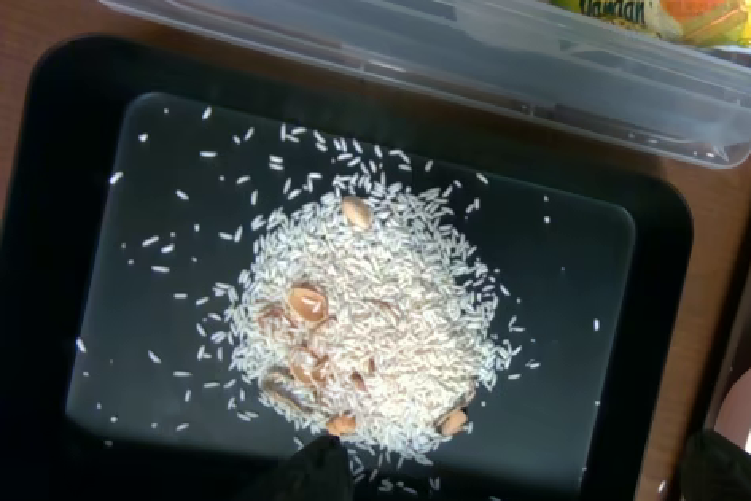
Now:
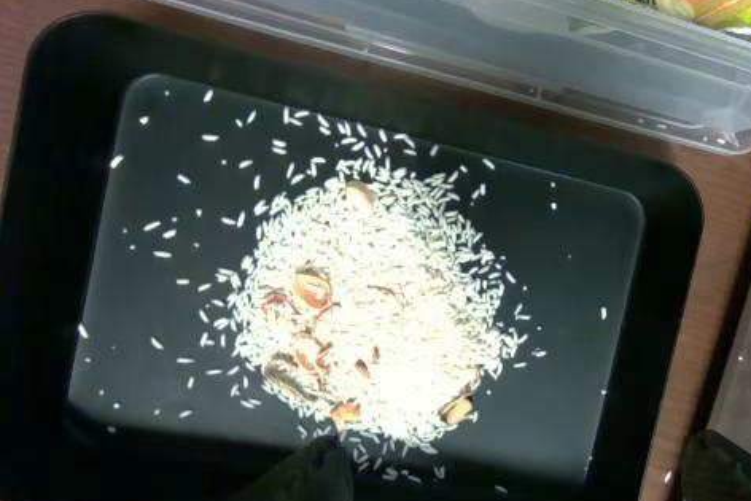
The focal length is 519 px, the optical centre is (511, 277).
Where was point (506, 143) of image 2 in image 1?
[500, 159]
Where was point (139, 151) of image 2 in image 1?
[138, 168]
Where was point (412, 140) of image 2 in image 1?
[407, 156]
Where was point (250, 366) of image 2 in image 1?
[247, 379]
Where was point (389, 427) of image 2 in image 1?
[384, 438]
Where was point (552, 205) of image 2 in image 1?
[546, 219]
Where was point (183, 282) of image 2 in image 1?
[181, 296]
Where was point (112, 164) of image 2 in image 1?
[111, 180]
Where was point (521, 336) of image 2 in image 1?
[515, 348]
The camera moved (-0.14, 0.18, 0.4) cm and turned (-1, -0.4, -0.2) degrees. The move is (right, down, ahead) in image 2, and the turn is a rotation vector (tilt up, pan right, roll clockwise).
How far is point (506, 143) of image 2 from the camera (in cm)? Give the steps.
Same point in image 1: (500, 159)
Lens distortion: small
With the camera's turn undone = (500, 159) rotated by (1, 0.4, 0.2) degrees = (504, 149)
Shift in y = 149 − 143 = 6 px, too small to triangulate
Estimated depth ≈ 24.7 cm
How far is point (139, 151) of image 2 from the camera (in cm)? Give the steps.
Same point in image 1: (138, 168)
Lens distortion: small
With the camera's turn undone = (138, 168) rotated by (1, 0.4, 0.2) degrees = (142, 158)
Shift in y = 158 − 151 = 7 px, too small to triangulate
Estimated depth ≈ 22.6 cm
